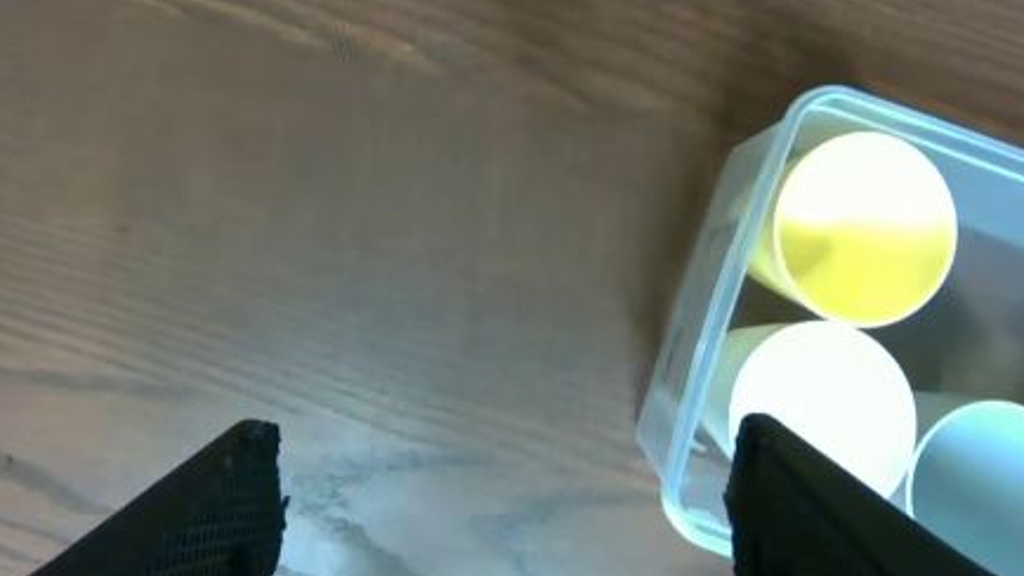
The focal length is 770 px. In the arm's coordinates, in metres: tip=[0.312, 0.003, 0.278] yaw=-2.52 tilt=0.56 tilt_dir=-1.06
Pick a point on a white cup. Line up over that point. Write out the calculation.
White cup: at (989, 492)
Where the gripper would land: (447, 308)
Offset right in the picture ≈ 0.239 m
Offset up in the picture ≈ -0.077 m
Picture right, in the arm's axes = (cos(yaw), sin(yaw)) = (cos(-2.52), sin(-2.52)) = (-0.813, -0.582)
Picture up, in the arm's axes = (-sin(yaw), cos(yaw)) = (0.582, -0.813)
Move = offset right × picture right + offset up × picture up = 0.239 × (-0.813, -0.582) + (-0.077) × (0.582, -0.813) = (-0.239, -0.076) m
Goal = tip + move = (0.312, 0.003) + (-0.239, -0.076) = (0.073, -0.073) m
Length of the move = √((-0.239)² + (-0.076)²) = 0.251 m
Lined up already (within 0.02 m)? 0.251 ≥ 0.02, so no
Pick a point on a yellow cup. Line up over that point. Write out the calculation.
Yellow cup: at (852, 256)
Where the gripper would land: (447, 308)
Offset right in the picture ≈ 0.175 m
Offset up in the picture ≈ 0.027 m
Picture right, in the arm's axes = (cos(yaw), sin(yaw)) = (cos(-2.52), sin(-2.52)) = (-0.813, -0.582)
Picture up, in the arm's axes = (-sin(yaw), cos(yaw)) = (0.582, -0.813)
Move = offset right × picture right + offset up × picture up = 0.175 × (-0.813, -0.582) + 0.027 × (0.582, -0.813) = (-0.127, -0.124) m
Goal = tip + move = (0.312, 0.003) + (-0.127, -0.124) = (0.185, -0.121) m
Length of the move = √((-0.127)² + (-0.124)²) = 0.177 m
Lined up already (within 0.02 m)? 0.177 ≥ 0.02, so no
